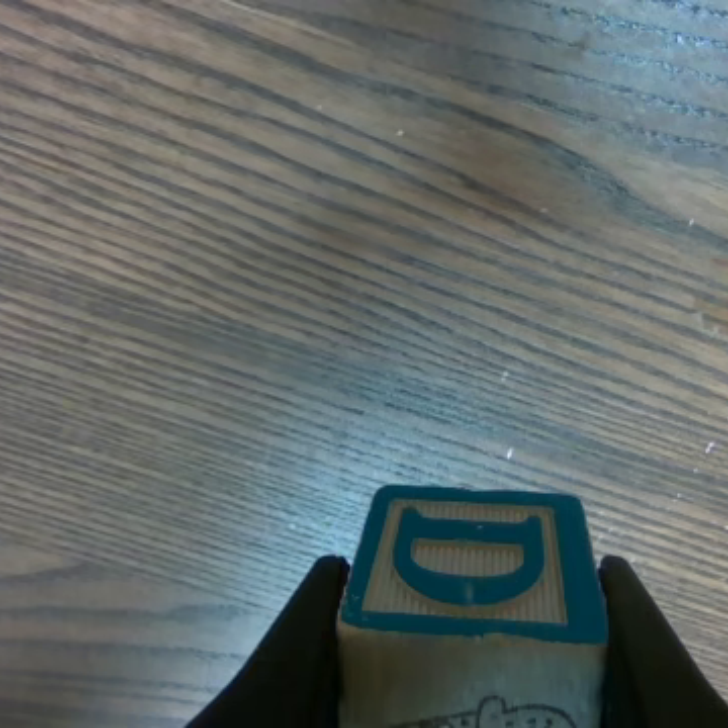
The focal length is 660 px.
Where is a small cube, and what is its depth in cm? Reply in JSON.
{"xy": [472, 613], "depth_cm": 7.3}
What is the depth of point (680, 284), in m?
0.161
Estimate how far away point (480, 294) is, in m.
0.164
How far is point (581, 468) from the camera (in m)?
0.181
